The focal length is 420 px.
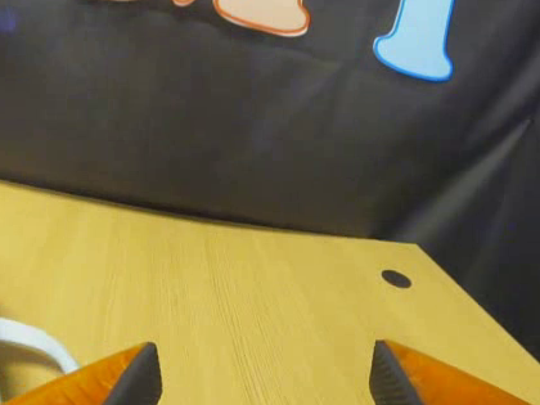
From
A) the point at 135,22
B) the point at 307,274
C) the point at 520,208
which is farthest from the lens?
the point at 520,208

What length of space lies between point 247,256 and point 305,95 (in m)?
0.276

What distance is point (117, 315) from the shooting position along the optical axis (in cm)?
38.1

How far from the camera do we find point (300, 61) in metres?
0.553

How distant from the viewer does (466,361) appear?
0.446 meters

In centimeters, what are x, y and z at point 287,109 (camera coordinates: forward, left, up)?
(58.4, -2.5, 15.3)

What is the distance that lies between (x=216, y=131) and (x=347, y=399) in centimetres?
42.6

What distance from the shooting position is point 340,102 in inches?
23.63

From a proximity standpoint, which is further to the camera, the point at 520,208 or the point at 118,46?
the point at 520,208

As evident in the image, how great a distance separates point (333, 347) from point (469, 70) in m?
0.568

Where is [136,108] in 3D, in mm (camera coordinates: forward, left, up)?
(528, 183, 144)

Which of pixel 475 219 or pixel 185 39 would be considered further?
pixel 475 219

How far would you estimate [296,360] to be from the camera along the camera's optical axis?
392 mm

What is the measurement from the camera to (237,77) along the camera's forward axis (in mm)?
542

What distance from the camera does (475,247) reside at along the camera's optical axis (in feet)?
2.613

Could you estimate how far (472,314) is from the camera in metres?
0.565

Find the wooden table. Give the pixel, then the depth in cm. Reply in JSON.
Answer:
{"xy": [221, 287], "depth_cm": 48.2}

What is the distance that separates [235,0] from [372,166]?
0.368m
